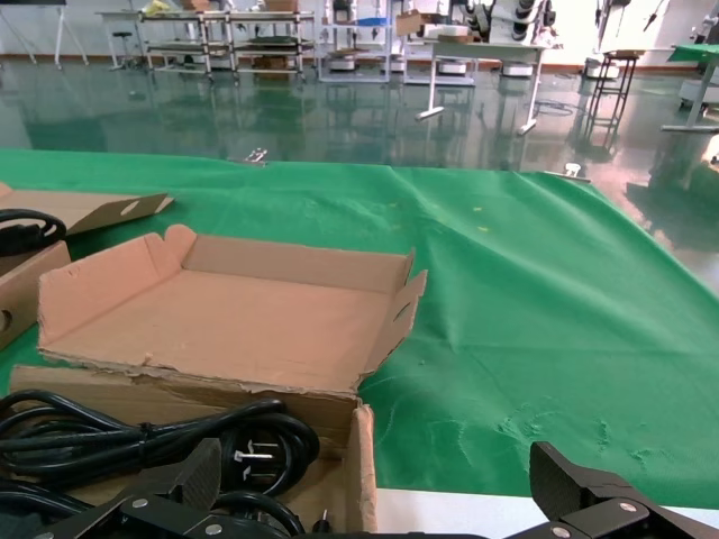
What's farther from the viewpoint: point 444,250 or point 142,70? Point 142,70 is further away.
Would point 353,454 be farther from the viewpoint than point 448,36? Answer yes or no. no
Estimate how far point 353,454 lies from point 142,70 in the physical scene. Straight line: 652.8 cm.
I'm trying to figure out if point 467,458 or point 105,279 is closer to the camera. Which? Point 467,458 is nearer.
